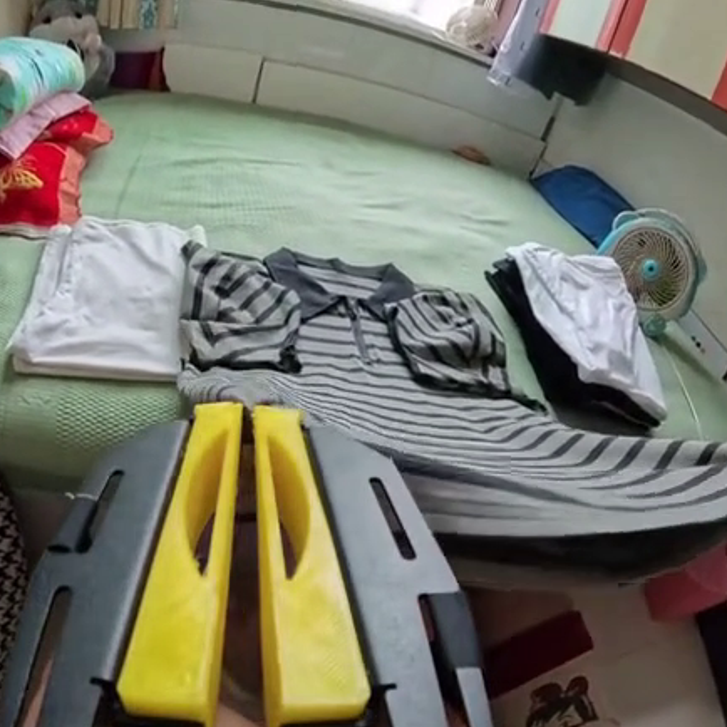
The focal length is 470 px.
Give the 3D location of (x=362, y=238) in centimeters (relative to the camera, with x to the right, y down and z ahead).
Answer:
(0.4, -27.6, 104.0)

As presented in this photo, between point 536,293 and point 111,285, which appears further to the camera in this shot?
point 536,293

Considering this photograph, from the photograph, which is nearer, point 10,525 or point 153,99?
point 10,525

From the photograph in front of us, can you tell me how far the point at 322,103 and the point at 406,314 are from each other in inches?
58.18

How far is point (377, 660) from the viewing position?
0.07m

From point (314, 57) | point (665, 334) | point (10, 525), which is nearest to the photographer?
point (10, 525)

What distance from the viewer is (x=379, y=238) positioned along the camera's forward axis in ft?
3.52

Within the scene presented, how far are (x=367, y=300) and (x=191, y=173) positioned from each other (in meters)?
0.61

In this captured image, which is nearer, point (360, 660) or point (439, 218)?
point (360, 660)

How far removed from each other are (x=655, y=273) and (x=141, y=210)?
4.230ft

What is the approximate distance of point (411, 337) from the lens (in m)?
0.78

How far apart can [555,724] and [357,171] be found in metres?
1.45

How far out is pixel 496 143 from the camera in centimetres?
216.0

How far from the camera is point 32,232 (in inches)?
27.93

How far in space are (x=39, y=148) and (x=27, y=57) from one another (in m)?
0.20

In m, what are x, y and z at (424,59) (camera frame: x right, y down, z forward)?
(0.320, -1.305, 1.850)

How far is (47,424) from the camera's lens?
0.47m

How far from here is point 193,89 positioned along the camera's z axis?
167.5cm

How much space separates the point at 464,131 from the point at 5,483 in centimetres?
223.4

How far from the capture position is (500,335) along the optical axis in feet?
2.85

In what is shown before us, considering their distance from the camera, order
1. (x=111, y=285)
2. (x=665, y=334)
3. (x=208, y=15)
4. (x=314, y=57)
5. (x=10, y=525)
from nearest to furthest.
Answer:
(x=10, y=525) → (x=111, y=285) → (x=665, y=334) → (x=208, y=15) → (x=314, y=57)

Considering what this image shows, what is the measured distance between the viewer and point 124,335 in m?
0.60

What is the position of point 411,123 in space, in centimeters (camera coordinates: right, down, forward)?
(25.0, -107.1, 201.0)
